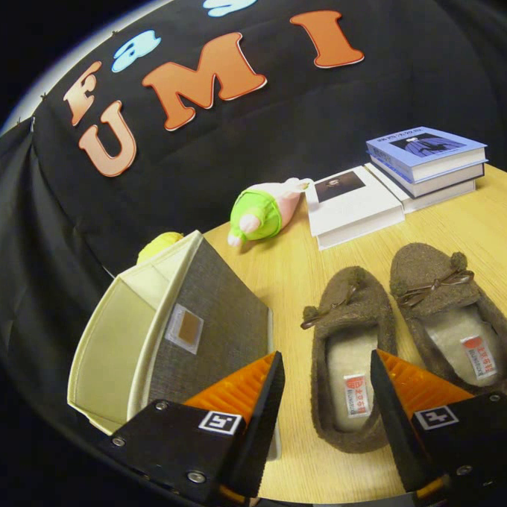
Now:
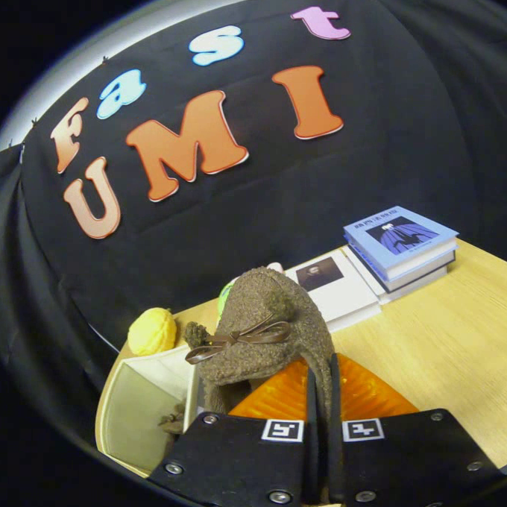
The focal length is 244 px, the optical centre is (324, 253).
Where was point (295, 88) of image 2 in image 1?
[314, 27]
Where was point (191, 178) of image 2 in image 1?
[208, 105]
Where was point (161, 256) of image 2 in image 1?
[177, 185]
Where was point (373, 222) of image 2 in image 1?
[396, 137]
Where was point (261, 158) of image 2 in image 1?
[280, 84]
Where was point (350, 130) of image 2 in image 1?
[371, 62]
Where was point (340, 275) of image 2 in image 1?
[361, 184]
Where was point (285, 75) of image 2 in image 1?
[302, 18]
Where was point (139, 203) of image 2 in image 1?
[155, 135]
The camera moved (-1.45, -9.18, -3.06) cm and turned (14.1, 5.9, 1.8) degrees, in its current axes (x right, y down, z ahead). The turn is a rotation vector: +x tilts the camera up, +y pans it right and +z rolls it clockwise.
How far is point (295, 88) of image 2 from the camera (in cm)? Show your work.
Match in image 1: (314, 27)
Lens distortion: too large to triangulate
Estimated depth: about 61.5 cm
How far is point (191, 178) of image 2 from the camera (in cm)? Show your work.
Match in image 1: (208, 105)
Lens distortion: too large to triangulate
Estimated depth: about 65.2 cm
